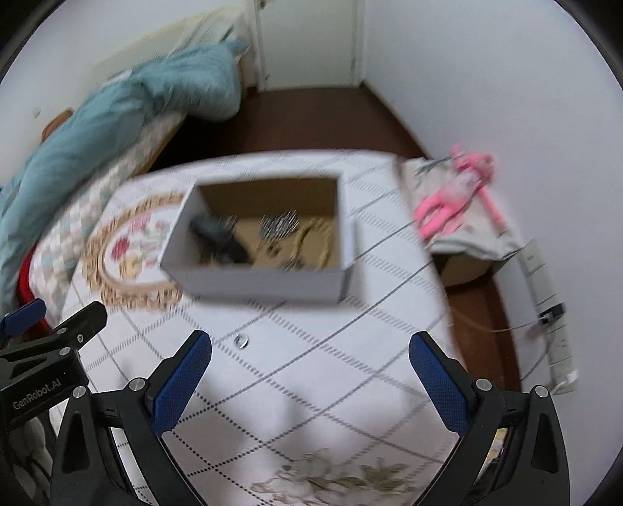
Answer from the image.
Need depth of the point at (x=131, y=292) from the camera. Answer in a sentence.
The camera is separated from the point at (x=131, y=292) by 259 mm.

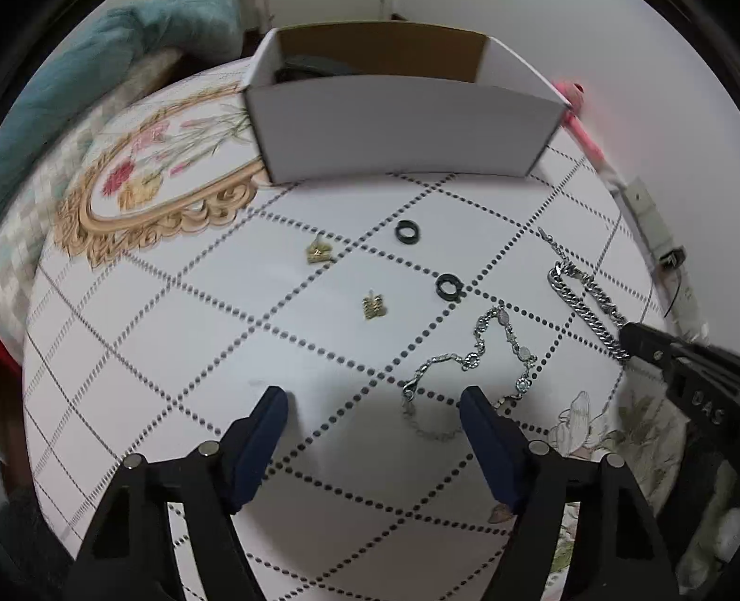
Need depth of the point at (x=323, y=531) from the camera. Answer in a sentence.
The camera is separated from the point at (x=323, y=531) by 100 mm.

